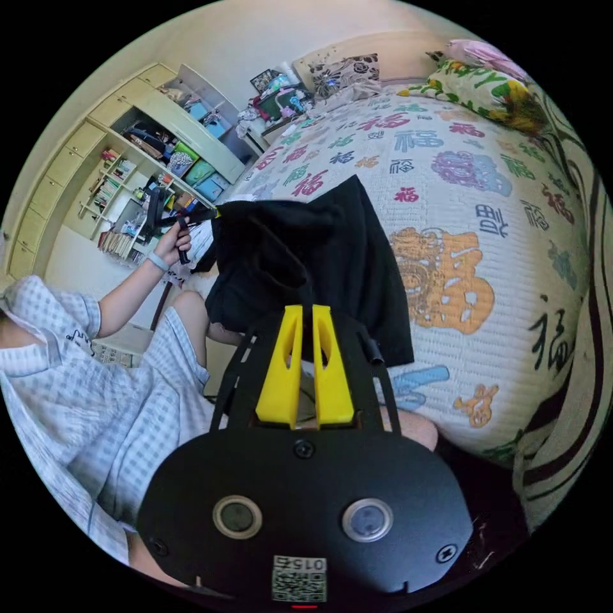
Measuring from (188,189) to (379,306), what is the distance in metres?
2.788

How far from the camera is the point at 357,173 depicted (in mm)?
359

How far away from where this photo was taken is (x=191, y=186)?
74.21 inches

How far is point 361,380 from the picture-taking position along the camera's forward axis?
0.070 meters

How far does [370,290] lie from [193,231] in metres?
0.715

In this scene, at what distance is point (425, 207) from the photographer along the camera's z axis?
0.245 meters

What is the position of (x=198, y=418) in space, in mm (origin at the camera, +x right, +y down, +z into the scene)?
(-192, 195, 258)

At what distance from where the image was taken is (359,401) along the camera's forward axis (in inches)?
2.44

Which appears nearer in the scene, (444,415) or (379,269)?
(444,415)

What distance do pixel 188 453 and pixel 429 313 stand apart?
0.263 metres

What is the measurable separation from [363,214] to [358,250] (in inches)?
3.37

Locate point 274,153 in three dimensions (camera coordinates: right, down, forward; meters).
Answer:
(-0.172, -0.900, 0.788)

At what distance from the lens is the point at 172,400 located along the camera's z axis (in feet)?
0.801

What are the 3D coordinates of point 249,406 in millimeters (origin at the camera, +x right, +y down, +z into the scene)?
(-21, 36, 61)

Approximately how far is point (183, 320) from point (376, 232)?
56.0cm

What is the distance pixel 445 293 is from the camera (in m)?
0.198

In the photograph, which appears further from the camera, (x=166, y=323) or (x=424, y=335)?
(x=166, y=323)

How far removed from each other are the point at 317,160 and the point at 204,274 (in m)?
0.586

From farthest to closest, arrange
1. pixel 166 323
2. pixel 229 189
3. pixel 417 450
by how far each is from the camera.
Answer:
1. pixel 229 189
2. pixel 166 323
3. pixel 417 450

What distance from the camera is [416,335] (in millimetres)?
203

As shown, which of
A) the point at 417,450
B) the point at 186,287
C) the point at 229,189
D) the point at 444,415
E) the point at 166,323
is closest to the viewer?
the point at 417,450

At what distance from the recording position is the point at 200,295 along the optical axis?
0.581 m

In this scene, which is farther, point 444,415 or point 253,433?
point 444,415
